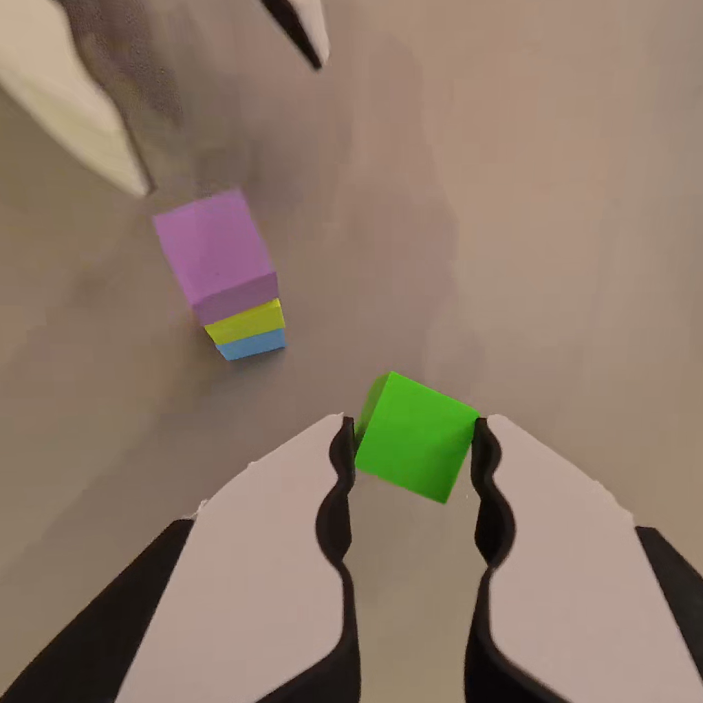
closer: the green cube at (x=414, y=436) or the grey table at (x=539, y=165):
the green cube
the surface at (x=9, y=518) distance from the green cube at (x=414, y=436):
17.6 cm
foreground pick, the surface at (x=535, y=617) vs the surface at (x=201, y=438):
the surface at (x=535, y=617)
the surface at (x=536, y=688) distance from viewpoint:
5.7 cm
